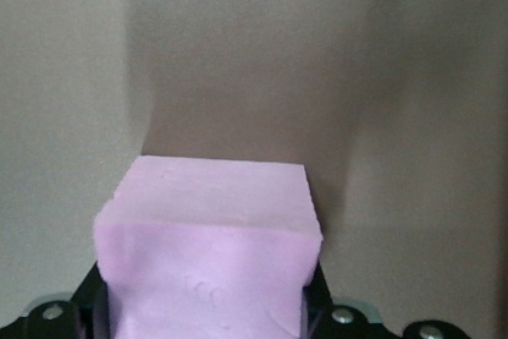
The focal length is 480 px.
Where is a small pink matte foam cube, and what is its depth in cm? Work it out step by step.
Pixel: (206, 245)
Edge pixels: (101, 275), (310, 275)
Span in pixels = 310 - 101 = 209 px
Physical span: about 5.8 cm
Depth = focal length * physical span / span in pixels = 480 * 5.8 / 209 = 13.3 cm
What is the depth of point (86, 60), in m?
0.176
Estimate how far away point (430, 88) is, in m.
0.170
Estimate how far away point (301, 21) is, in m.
0.168
